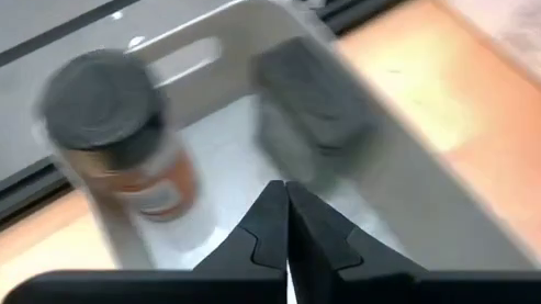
Q: Looking at this photo, what's the depth of the surface at (468, 109)? (in cm) Roughly is fine.
A: I'd say 25 cm.
Q: Report the depth value at the surface at (453, 225). (in cm) Roughly is fine.
A: Looks like 16 cm.
Q: Who is nearer to the camera, the surface at (55, 10) or the surface at (465, 199)?
A: The surface at (465, 199) is the nearer one.
Q: From the camera's point of view, is the surface at (265, 144) or the surface at (457, 237) farther away?
A: That's the surface at (265, 144).
Q: Is the gap between the camera and the surface at (26, 234) smaller than 45 cm? (Y/N)
A: Y.
